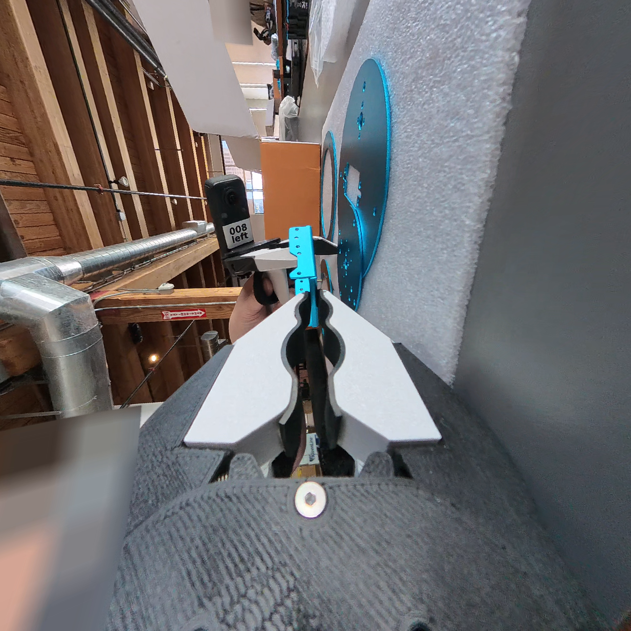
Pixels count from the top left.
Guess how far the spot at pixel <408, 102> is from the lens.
0.097 meters
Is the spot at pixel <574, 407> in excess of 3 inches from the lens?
no
